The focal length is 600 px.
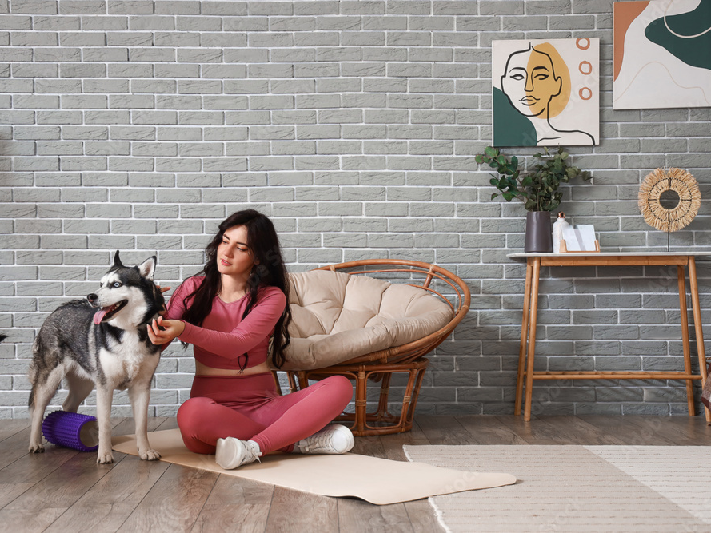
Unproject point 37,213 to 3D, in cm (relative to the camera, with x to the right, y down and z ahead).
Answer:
(-163, -27, 305)

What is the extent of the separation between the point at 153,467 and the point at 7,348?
151 centimetres

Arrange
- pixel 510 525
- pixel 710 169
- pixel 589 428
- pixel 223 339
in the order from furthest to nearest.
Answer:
pixel 710 169 > pixel 589 428 > pixel 223 339 > pixel 510 525

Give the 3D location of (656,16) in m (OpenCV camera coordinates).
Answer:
(1.55, -1.29, 3.16)

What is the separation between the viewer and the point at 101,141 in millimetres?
3077

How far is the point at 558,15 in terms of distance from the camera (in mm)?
3166

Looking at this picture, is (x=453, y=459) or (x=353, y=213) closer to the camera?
(x=453, y=459)

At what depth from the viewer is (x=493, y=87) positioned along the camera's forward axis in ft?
10.4

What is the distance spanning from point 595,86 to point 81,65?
2.65 metres

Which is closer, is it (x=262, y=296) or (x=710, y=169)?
(x=262, y=296)

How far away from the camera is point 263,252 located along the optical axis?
2.19 meters

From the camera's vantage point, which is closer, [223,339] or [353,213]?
[223,339]

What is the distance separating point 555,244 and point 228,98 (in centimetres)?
182

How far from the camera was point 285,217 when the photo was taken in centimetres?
311

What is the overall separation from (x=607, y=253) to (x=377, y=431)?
4.36 feet

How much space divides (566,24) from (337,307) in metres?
1.90

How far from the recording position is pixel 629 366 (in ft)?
10.3

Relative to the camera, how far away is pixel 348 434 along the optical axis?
213 cm

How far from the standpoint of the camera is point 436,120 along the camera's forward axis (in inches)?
125

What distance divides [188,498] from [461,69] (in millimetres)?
2464

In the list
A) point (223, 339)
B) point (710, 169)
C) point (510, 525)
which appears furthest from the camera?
point (710, 169)

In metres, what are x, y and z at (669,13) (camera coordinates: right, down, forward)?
(1.62, -1.31, 3.17)

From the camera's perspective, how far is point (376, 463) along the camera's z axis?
2018 millimetres
